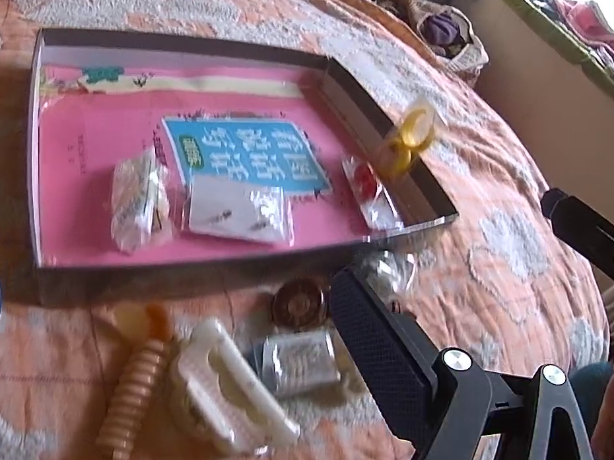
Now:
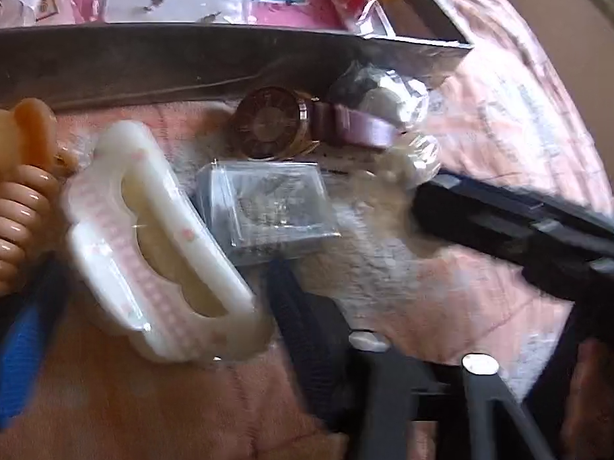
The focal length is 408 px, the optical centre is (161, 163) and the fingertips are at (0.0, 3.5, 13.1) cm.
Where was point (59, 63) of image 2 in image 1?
[168, 275]
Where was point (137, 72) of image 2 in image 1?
[216, 276]
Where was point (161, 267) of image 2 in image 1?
[233, 400]
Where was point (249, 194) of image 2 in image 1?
[286, 356]
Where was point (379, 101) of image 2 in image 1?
[376, 282]
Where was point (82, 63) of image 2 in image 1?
[181, 273]
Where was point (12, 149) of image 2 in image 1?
[142, 330]
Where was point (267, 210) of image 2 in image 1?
[297, 366]
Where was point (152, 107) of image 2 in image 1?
[223, 294]
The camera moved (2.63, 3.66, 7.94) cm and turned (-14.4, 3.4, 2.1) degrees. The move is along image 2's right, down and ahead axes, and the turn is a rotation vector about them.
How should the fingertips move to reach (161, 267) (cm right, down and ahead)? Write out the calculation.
Match in image 1: (233, 400)
Lens distortion: too large to triangulate
Estimated depth ≈ 10.3 cm
Right of the camera = (x − centre x) × depth ÷ focal length = (161 − 161) × 10.3 ÷ 408 = 0.0 cm
Down from the camera = (y − centre y) × depth ÷ focal length = (267 − 163) × 10.3 ÷ 408 = 2.6 cm
Offset = (right, down, depth) − fingertips = (0.0, 2.6, 10.3) − (0.0, 3.5, 13.1) = (0.0, -0.9, -2.8) cm
Between the fingers? maybe
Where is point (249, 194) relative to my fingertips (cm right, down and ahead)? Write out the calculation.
Match in image 1: (286, 356)
Lens distortion: too large to triangulate
Estimated depth ≈ 12.6 cm
Right of the camera = (x − centre x) × depth ÷ focal length = (249 − 161) × 12.6 ÷ 408 = 2.7 cm
Down from the camera = (y − centre y) × depth ÷ focal length = (194 − 163) × 12.6 ÷ 408 = 1.0 cm
Offset = (right, down, depth) − fingertips = (2.7, 1.0, 12.6) − (0.0, 3.5, 13.1) = (2.7, -2.5, -0.5) cm
Between the fingers? no
